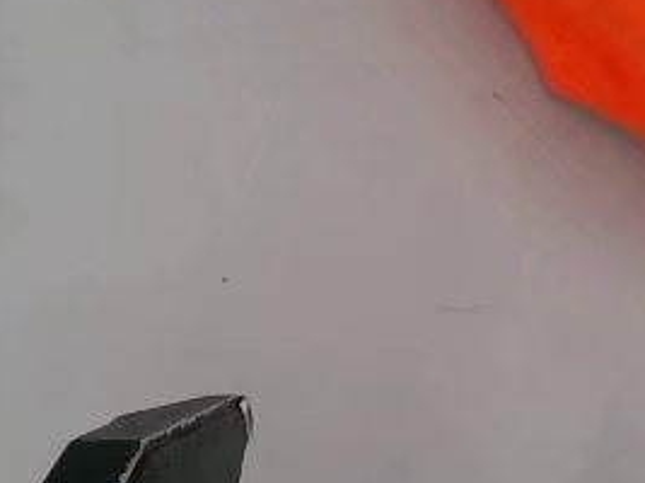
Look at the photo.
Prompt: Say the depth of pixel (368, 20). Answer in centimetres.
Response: 17.6

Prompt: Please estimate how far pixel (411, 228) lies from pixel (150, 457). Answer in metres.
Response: 0.098

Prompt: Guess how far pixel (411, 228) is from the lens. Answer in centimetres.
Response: 16.9

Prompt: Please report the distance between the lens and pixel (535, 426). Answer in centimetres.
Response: 16.6

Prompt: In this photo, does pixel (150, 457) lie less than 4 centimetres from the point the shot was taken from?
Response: No

